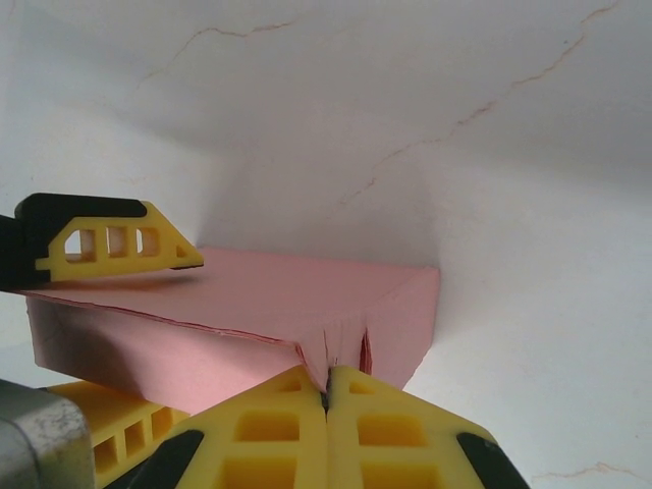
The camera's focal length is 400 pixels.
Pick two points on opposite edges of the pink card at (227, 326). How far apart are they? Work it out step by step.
Real size ≈ 16.9 cm
Endpoints: (35, 351), (435, 301)
Size in pixels = sqrt((435 - 35)^2 + (351 - 301)^2) = 403 px
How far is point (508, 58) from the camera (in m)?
0.18
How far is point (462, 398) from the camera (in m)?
0.19
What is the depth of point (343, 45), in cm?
21.8
